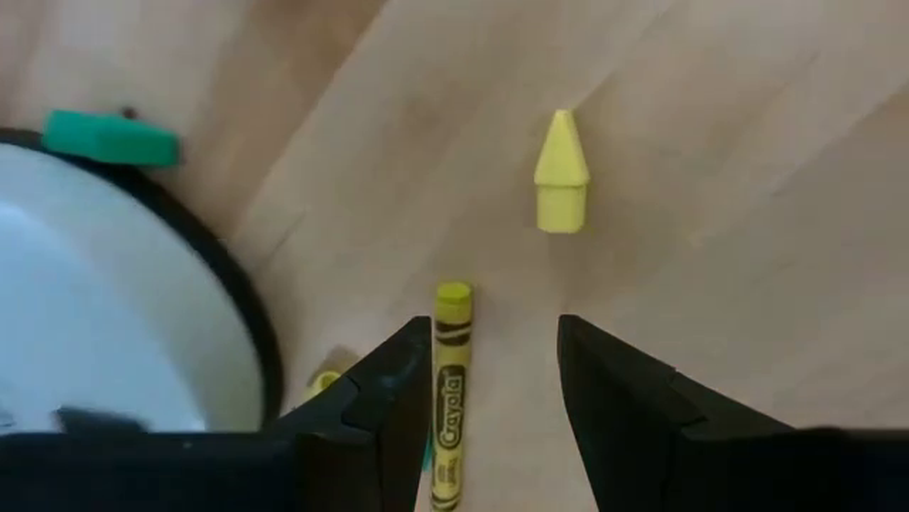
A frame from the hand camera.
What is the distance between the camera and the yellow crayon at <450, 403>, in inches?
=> 5 inches.
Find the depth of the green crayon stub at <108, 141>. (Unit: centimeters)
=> 9 centimeters.
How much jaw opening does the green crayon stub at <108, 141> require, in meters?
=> 0.01 meters.
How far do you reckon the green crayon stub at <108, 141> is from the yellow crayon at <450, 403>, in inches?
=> 4 inches.
